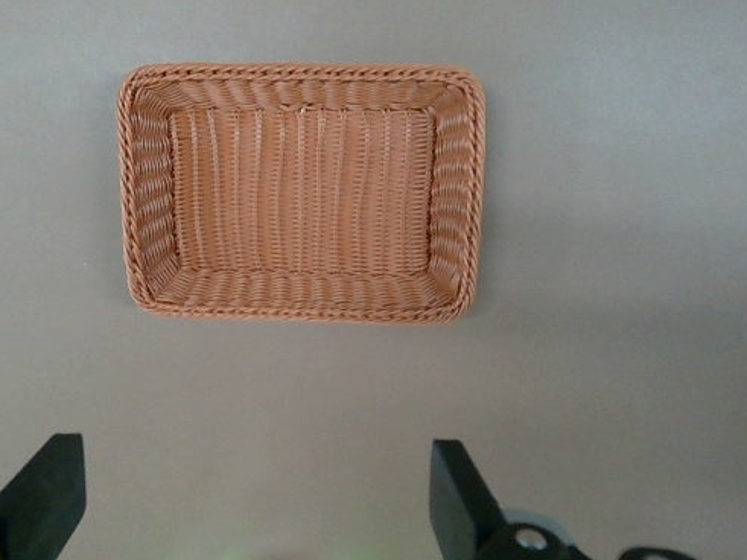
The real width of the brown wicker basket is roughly 24cm.
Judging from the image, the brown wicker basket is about 34cm long.
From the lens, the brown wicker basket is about 63cm away.
